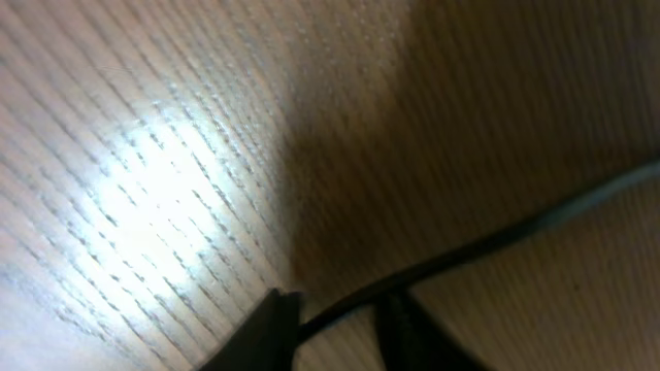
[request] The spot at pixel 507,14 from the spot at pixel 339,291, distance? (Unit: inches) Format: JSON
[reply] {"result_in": 3.7}
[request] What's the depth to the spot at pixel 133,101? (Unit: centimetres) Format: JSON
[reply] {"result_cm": 8.6}
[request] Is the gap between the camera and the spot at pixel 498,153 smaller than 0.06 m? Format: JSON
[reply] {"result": false}
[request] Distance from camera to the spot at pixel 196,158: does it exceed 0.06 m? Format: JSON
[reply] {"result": true}
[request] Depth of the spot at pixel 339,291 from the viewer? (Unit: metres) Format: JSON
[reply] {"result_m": 0.112}
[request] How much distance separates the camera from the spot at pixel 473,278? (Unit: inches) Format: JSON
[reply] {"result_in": 4.5}
